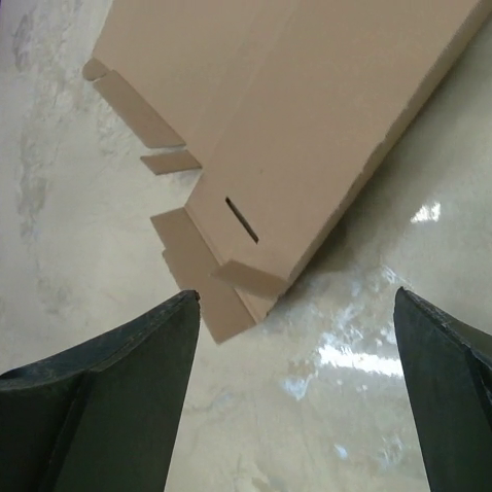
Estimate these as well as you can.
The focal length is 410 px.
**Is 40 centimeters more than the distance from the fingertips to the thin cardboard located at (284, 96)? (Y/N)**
Y

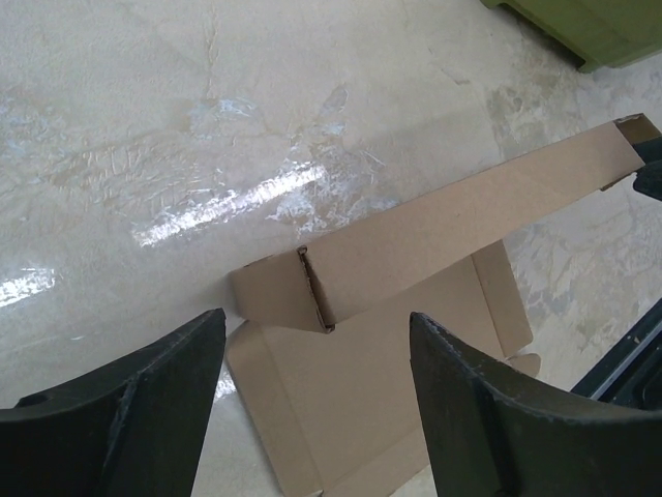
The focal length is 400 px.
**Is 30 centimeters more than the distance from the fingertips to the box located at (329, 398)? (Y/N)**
Y

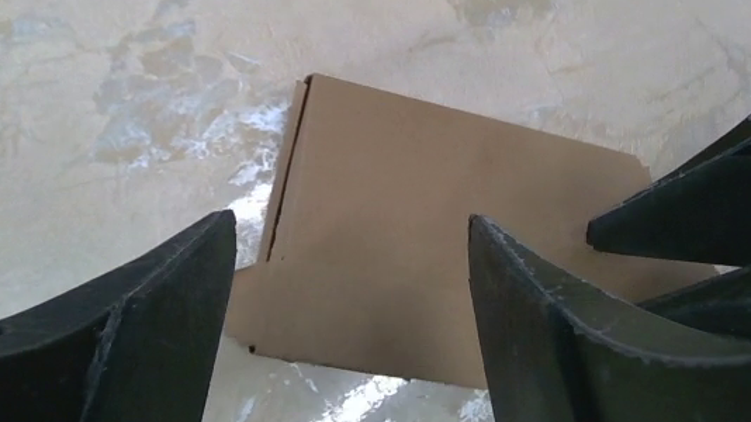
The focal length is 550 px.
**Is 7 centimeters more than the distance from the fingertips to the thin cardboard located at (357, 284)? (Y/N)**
Y

